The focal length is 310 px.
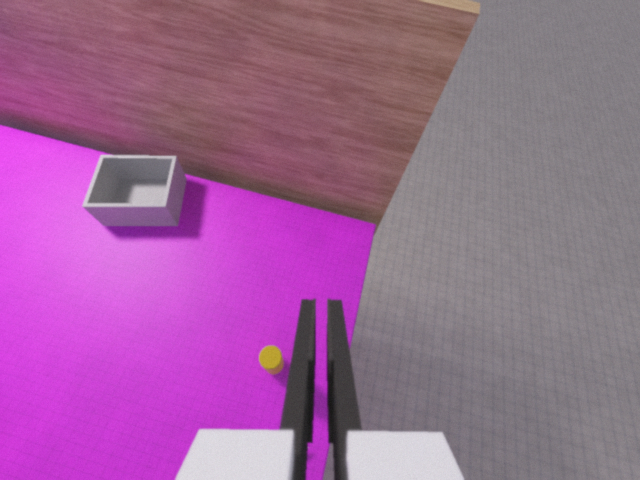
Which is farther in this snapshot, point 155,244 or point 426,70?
point 155,244

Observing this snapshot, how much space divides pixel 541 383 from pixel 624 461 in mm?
339

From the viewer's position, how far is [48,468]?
1.217 ft

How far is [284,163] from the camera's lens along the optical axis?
52.0cm

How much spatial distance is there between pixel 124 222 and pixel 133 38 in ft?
0.89

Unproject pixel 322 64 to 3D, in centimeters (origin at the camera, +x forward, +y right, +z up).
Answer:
(35.5, 0.3, 20.0)

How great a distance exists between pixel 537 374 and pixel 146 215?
1.47m

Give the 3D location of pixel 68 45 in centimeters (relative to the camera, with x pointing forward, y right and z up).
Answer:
(42.6, -34.4, 26.6)

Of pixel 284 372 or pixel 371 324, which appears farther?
pixel 371 324

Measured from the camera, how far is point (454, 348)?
1259 mm

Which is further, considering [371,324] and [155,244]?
[371,324]

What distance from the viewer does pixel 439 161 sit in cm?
173.0

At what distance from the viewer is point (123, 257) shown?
0.50m

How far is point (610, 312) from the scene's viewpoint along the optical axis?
54.43 inches

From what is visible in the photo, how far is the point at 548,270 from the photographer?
1.46 metres

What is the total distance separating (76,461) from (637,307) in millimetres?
2007

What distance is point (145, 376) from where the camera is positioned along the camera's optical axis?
0.42m

